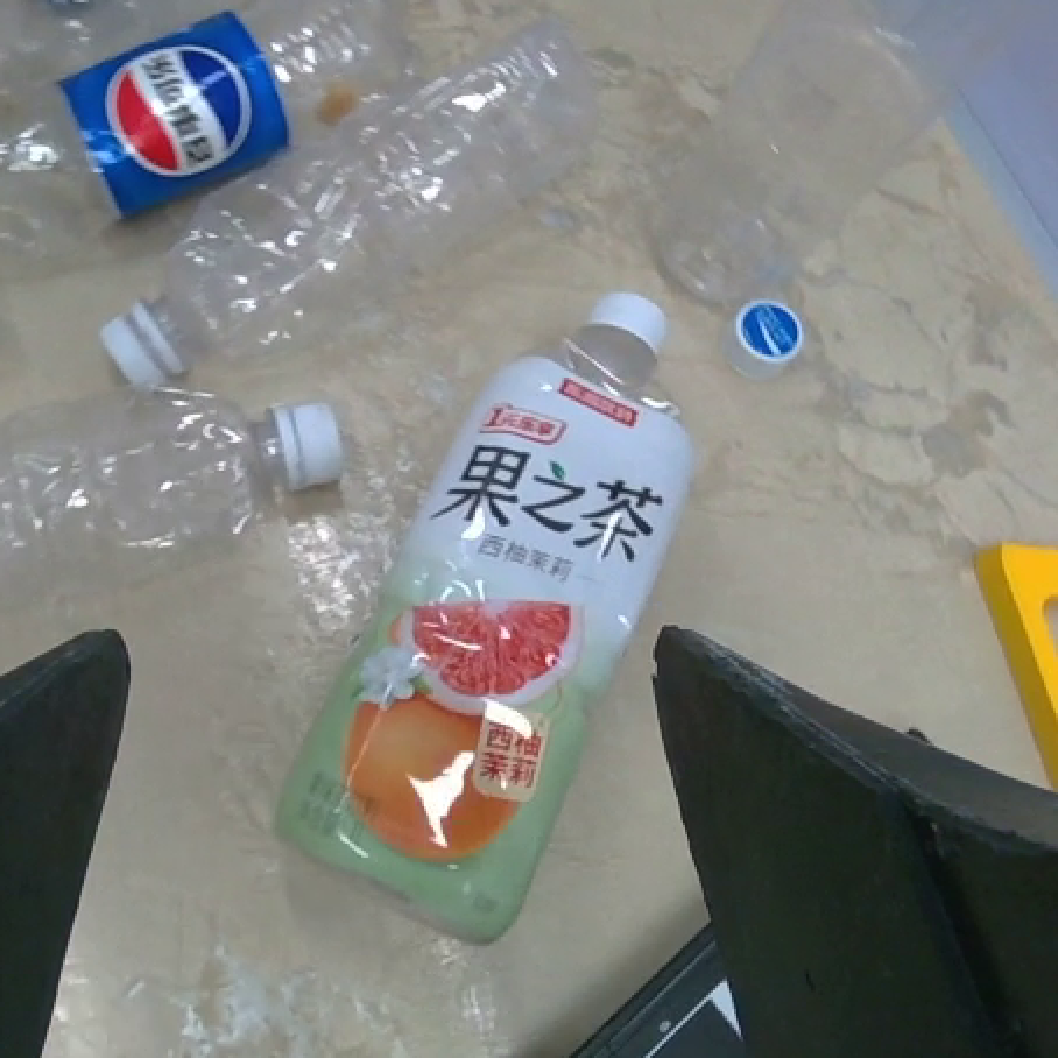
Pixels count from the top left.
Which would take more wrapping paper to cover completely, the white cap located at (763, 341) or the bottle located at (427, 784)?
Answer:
the bottle
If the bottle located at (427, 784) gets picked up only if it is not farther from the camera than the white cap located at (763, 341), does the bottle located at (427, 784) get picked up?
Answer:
yes
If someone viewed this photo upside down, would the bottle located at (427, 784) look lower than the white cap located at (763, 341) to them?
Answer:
no
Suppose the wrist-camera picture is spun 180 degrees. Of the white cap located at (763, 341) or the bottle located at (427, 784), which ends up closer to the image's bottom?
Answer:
the white cap
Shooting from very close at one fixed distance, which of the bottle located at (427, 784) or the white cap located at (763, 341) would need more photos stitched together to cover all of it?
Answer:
the bottle
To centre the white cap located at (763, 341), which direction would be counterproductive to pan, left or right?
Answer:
left
